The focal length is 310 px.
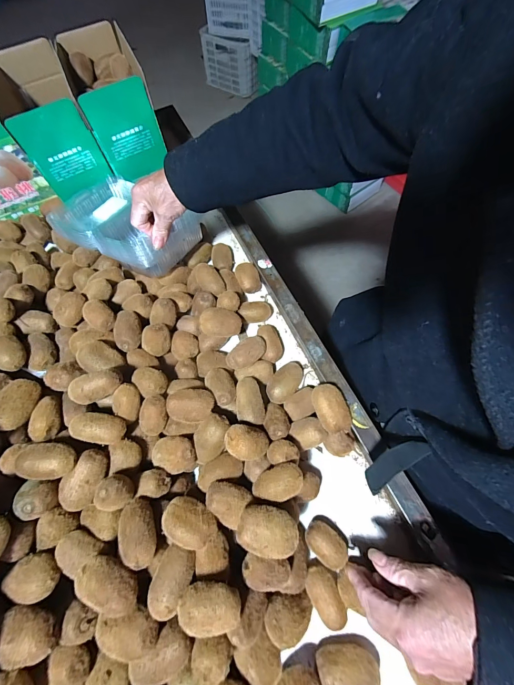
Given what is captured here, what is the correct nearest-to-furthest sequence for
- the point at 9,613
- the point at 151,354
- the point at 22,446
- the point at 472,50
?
the point at 472,50, the point at 9,613, the point at 22,446, the point at 151,354

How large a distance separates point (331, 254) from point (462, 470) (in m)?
1.389

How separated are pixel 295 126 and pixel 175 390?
1.238 ft

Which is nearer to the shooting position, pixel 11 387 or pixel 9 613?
pixel 9 613

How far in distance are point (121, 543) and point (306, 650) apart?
0.260 m

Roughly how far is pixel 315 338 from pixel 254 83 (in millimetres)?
1989

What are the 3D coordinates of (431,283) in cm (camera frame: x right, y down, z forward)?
(12.6, -4.4, 22.8)

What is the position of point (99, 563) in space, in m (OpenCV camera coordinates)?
(-0.161, 0.223, 0.332)

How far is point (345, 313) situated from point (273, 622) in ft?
1.519

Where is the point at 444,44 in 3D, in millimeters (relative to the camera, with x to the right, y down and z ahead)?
(116, -185, 180)

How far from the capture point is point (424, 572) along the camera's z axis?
325 mm

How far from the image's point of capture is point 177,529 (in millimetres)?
359

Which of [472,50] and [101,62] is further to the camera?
[101,62]

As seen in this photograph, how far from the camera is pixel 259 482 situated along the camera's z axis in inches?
15.84

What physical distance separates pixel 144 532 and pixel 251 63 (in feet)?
7.339

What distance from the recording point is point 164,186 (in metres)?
0.413

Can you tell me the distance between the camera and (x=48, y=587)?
0.349 m

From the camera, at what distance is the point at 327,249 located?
1.505m

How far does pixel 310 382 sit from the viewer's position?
0.522m

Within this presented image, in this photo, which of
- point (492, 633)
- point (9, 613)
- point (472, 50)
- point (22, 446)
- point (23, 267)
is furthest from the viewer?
point (23, 267)

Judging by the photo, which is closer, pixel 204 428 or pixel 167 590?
pixel 167 590

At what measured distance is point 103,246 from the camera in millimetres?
507

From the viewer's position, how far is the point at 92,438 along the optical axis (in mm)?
405
